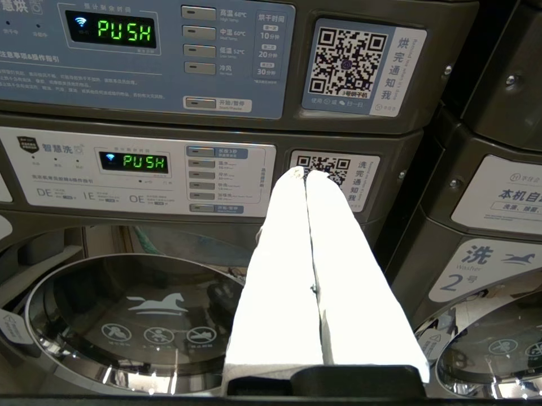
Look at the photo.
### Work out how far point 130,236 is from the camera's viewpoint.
0.484 m

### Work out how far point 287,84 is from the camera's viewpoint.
0.352 m

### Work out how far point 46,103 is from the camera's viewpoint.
0.351 m

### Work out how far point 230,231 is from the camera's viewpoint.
0.474 m

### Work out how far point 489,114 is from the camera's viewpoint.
0.408 m

